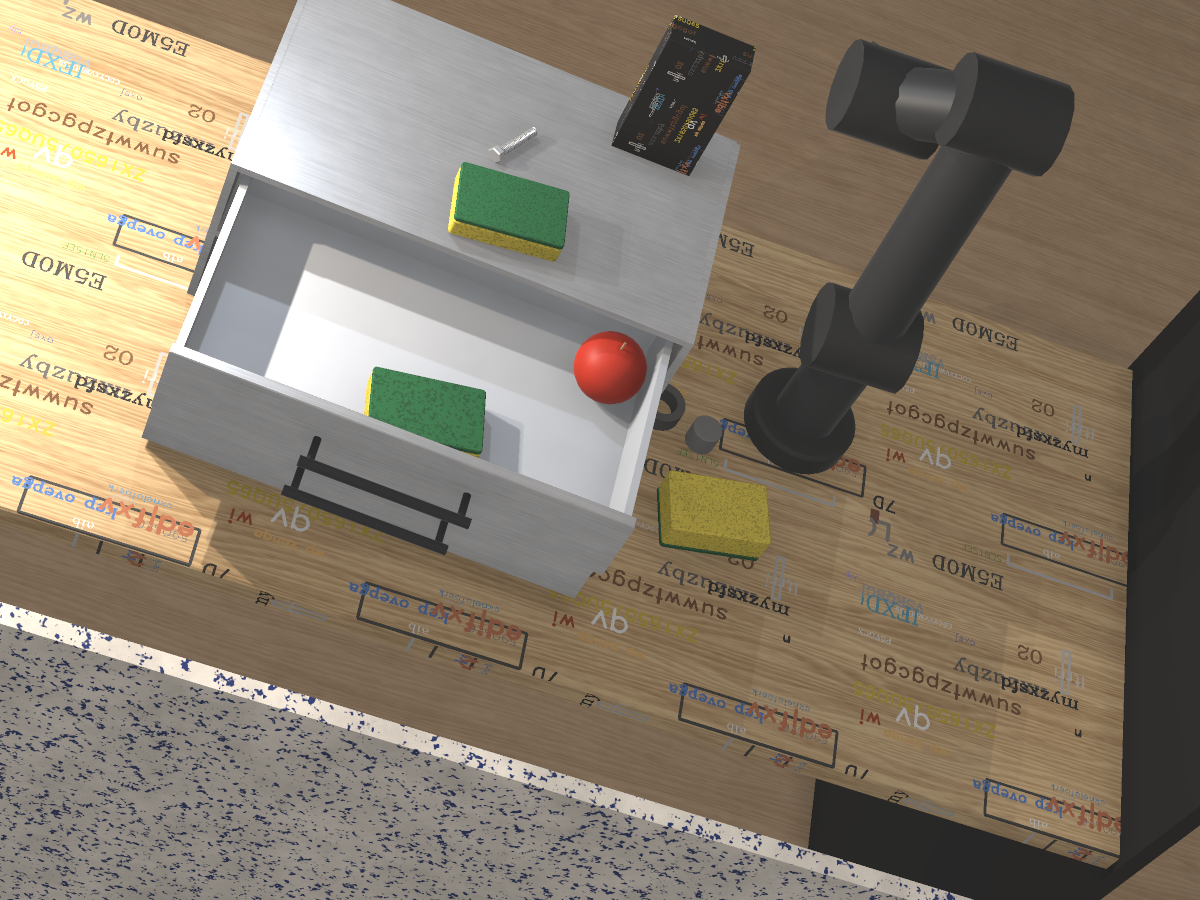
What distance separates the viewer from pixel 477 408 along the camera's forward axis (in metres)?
2.340

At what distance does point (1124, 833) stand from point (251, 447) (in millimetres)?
984

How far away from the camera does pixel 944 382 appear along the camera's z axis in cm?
276.1

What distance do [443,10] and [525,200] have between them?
5.896 ft

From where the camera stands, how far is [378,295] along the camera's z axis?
2.407 metres

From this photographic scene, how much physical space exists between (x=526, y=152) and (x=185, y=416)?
45.2cm

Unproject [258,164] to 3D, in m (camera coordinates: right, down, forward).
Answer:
(-0.328, -0.274, 2.312)

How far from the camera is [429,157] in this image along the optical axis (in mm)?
2388

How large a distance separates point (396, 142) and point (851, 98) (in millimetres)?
450

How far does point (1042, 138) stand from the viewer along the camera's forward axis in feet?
7.362

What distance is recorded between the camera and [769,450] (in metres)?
2.600

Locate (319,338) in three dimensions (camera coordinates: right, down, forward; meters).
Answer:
(-0.274, -0.109, 2.355)

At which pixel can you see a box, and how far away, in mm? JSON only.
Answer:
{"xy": [683, 95], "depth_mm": 2401}

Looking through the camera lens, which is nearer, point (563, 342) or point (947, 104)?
point (947, 104)

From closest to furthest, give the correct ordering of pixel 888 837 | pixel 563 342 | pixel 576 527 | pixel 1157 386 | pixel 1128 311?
pixel 576 527 < pixel 563 342 < pixel 1157 386 < pixel 888 837 < pixel 1128 311

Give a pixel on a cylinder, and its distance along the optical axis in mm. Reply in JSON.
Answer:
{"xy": [703, 434], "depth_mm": 2567}

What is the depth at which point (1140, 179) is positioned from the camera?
4.446 m

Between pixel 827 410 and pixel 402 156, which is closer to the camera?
pixel 402 156

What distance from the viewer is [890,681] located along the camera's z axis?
8.247 ft
